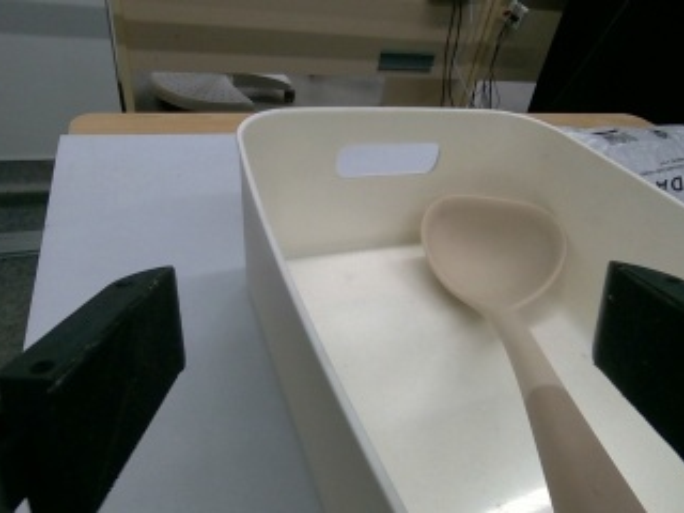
Between the surface at 150,148 and the surface at 415,210, the nearer to the camera turns out to be the surface at 415,210.
Measured from the camera, the surface at 565,197 sits behind the surface at 565,469 by 16.4 cm.
From the surface at 565,469 to the surface at 415,210 it is 21.0 cm.
In camera coordinates, the surface at 541,169 has a depth of 29.1 cm.
The camera is separated from the surface at 629,430 by 22.7 cm.
From where the picture was taken, the surface at 402,343 is about 25.0 cm away.
